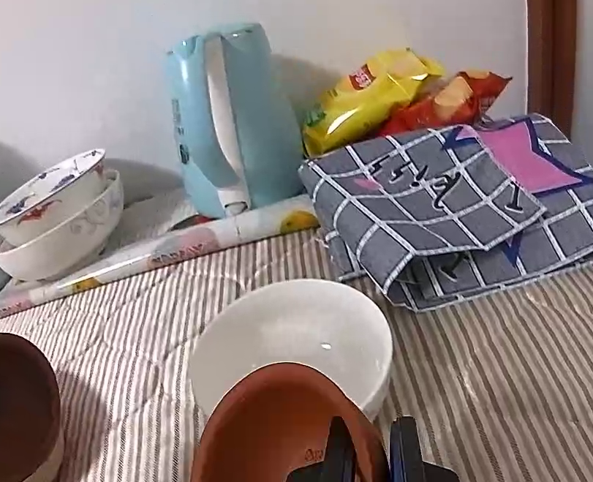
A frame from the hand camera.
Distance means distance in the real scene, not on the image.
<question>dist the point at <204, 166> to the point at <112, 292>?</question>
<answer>6.7 in</answer>
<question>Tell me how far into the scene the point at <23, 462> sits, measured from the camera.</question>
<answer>6.5 in</answer>
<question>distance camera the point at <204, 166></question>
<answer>16.2 in</answer>
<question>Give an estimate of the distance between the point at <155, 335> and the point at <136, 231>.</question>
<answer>8.1 in</answer>
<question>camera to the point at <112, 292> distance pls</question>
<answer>18.0 in</answer>
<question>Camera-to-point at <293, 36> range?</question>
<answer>21.4 in</answer>
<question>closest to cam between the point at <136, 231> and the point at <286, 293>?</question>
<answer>The point at <286, 293></answer>
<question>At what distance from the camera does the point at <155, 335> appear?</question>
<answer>15.2 in</answer>
